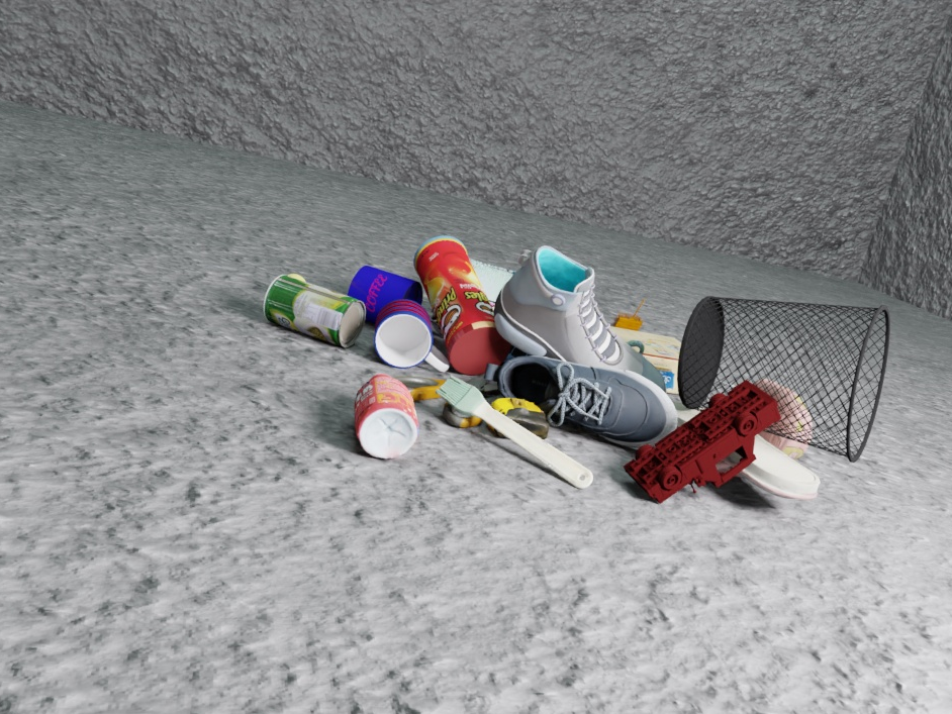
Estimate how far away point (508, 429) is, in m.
1.008
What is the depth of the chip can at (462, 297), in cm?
129.3
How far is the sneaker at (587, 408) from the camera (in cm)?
111.5
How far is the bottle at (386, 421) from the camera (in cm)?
96.3
